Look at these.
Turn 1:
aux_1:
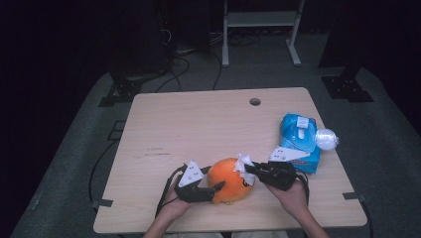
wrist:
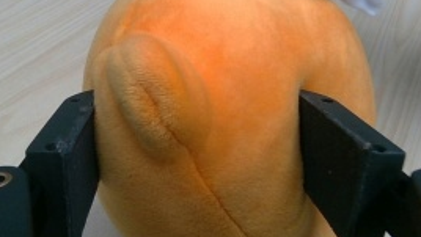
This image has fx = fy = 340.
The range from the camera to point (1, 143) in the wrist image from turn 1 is 18.1 centimetres.
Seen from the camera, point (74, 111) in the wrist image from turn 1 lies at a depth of 8.0 centimetres.
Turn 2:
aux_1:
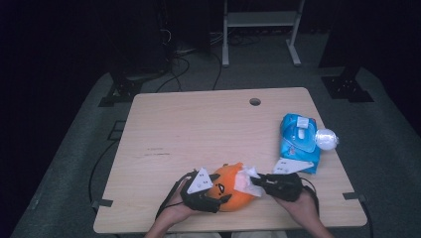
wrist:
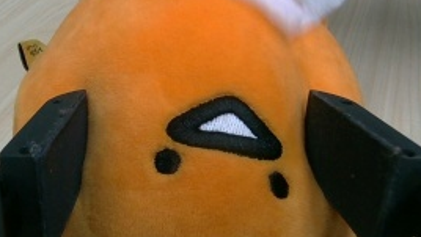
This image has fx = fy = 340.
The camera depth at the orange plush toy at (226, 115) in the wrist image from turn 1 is 8.1 centimetres.
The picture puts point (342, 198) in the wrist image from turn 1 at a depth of 7.8 centimetres.
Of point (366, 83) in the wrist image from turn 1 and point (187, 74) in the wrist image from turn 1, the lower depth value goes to point (187, 74) in the wrist image from turn 1.
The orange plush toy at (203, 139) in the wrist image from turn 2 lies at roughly 8.4 centimetres from the camera.
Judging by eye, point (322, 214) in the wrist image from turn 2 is 9.3 centimetres from the camera.
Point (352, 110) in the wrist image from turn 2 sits 8.4 centimetres from the camera.
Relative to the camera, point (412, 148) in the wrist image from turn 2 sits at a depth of 7.0 centimetres.
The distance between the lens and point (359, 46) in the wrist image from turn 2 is 24.3 centimetres.
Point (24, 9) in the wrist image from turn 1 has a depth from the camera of 27.2 centimetres.
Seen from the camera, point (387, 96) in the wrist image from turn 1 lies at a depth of 24.3 centimetres.
